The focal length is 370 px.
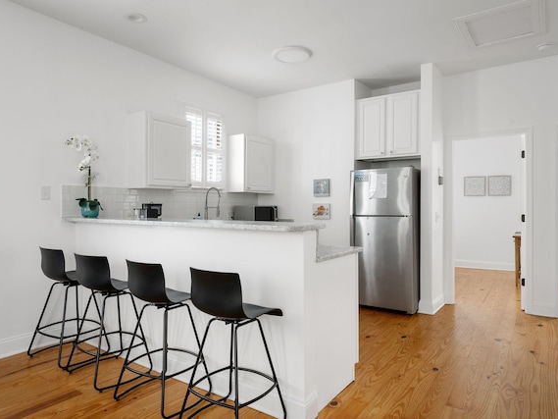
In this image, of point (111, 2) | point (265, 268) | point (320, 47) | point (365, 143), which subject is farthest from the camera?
point (365, 143)

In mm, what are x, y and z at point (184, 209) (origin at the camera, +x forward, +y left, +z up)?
(4644, 1157, 0)

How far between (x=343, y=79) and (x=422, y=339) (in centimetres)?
328

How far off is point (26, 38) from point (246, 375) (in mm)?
3274

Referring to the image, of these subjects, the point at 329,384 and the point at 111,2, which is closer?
the point at 329,384

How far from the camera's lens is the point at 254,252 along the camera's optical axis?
7.47ft

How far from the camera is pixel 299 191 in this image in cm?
537

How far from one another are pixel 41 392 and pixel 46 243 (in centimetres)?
132

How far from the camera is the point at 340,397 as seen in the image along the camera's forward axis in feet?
7.87

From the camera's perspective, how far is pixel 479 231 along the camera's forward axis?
7.06 metres

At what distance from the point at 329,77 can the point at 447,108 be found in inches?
60.6

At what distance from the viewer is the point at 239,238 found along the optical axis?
2344mm

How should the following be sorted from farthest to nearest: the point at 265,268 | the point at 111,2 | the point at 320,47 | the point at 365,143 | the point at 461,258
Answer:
the point at 461,258 > the point at 365,143 > the point at 320,47 > the point at 111,2 > the point at 265,268

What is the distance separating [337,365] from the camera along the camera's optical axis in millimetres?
2453

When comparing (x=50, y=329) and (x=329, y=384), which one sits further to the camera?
(x=50, y=329)

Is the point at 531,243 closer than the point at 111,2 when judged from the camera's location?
No

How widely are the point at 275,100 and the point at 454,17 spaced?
287 cm

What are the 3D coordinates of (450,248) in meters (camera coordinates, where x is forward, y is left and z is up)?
(4.73, -2.19, -0.50)

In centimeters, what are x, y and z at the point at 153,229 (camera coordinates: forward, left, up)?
(288, 95, -15)

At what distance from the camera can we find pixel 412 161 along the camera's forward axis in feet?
16.3

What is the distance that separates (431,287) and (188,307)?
302 cm

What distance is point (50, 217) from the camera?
133 inches

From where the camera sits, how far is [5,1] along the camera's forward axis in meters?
3.10
